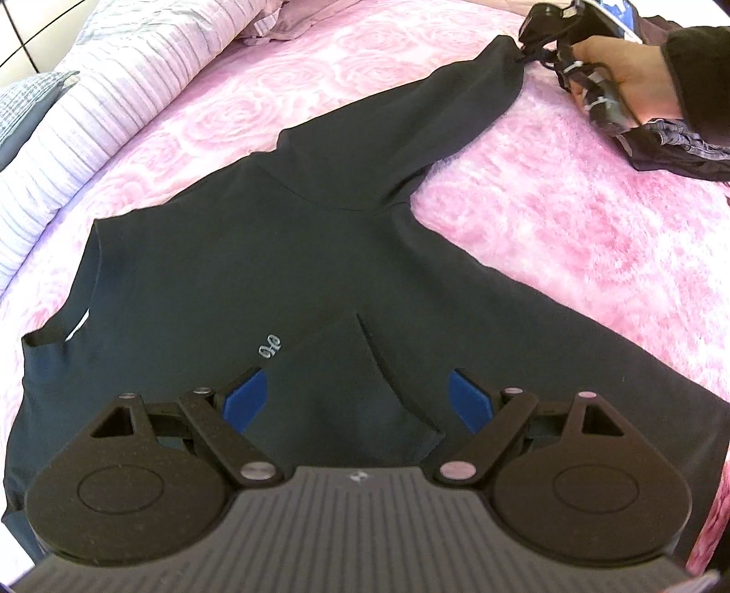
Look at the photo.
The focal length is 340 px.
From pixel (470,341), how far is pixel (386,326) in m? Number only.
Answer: 0.052
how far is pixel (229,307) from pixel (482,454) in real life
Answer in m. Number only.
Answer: 0.190
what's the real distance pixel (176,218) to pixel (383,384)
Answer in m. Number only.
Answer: 0.209
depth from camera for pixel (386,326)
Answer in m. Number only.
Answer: 0.205
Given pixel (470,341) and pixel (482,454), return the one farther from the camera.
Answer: pixel (470,341)
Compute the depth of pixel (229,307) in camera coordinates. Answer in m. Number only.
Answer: 0.215
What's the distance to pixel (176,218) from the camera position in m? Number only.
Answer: 0.246
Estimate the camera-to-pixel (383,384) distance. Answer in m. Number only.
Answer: 0.190
